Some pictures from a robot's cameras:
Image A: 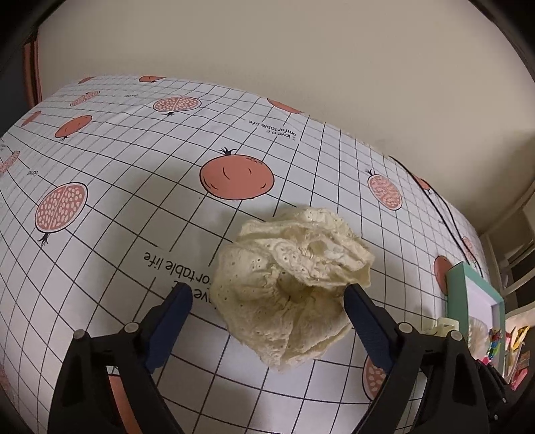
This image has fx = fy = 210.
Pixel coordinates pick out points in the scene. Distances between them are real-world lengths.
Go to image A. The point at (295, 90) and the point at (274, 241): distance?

13.1 inches.

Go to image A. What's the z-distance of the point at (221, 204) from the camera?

6.4 inches.

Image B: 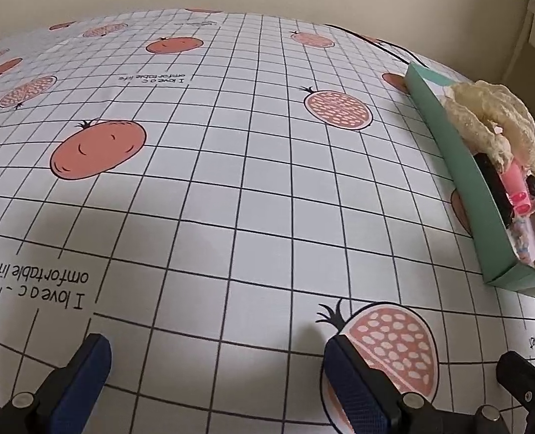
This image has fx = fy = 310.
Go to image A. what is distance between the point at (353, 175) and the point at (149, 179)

9.1 inches.

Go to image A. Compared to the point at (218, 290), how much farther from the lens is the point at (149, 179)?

2.1 inches.

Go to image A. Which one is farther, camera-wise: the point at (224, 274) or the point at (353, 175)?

The point at (353, 175).

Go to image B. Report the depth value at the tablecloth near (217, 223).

6.1 inches.

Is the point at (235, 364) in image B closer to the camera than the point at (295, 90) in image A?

Yes.

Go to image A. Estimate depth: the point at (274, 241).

4.4 inches.

